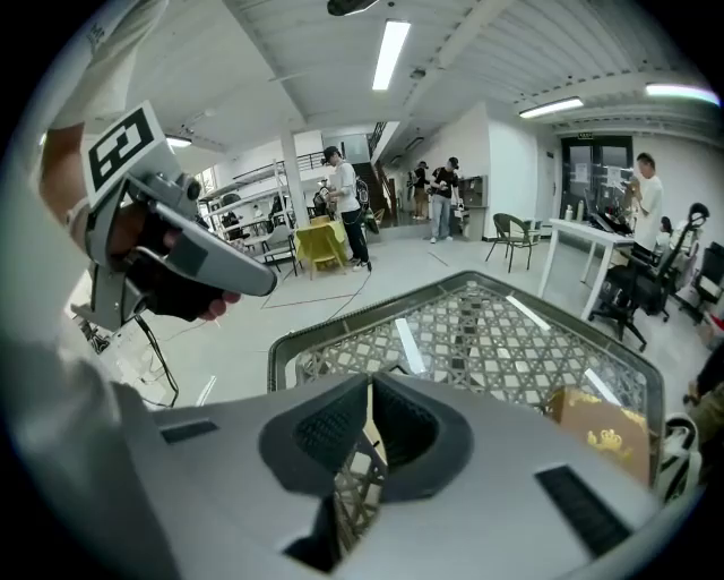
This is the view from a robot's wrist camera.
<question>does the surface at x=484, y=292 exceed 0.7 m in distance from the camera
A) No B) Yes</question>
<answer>A</answer>
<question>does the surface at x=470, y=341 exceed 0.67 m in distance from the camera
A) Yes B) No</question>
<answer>B</answer>
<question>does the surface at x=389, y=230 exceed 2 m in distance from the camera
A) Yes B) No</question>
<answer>A</answer>
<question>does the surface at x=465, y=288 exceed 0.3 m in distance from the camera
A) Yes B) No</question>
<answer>A</answer>
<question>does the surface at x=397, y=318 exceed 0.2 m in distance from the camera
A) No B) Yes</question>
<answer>B</answer>
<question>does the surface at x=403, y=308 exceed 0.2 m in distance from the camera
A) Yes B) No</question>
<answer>A</answer>
